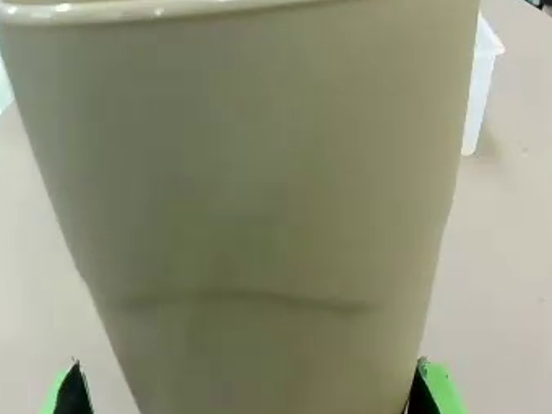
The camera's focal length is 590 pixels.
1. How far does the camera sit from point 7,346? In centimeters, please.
Around 24.1 cm.
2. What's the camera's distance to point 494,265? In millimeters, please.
I'd estimate 269 mm.
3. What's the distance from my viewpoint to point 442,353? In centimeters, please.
Maybe 22.6 cm.
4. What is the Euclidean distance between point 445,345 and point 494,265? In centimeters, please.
Just about 6.0 cm.
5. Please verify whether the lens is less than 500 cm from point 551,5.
yes
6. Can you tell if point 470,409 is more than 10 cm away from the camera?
yes
